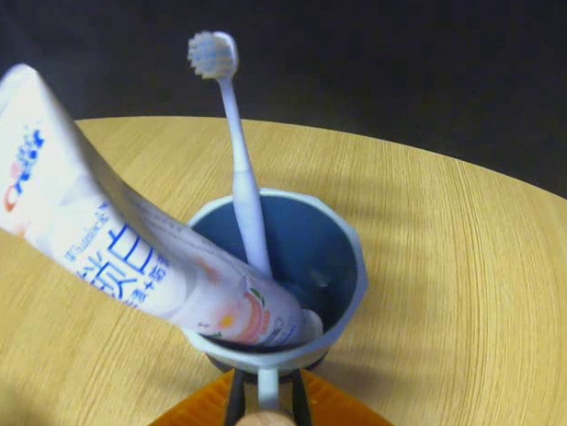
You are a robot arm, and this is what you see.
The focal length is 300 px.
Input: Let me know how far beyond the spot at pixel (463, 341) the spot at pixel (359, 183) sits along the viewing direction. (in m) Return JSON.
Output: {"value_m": 0.111}
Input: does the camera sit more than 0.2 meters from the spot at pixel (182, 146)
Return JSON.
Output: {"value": true}
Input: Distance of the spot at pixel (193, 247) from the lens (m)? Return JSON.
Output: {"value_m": 0.089}
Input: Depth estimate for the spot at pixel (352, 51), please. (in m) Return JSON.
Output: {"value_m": 0.260}
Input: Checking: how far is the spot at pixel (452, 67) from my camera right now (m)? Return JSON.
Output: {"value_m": 0.235}
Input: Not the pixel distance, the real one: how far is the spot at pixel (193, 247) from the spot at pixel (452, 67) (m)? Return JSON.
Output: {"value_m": 0.317}
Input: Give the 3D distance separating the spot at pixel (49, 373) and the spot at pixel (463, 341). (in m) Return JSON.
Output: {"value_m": 0.351}
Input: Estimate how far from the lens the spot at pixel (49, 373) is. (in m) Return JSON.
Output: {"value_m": 0.155}
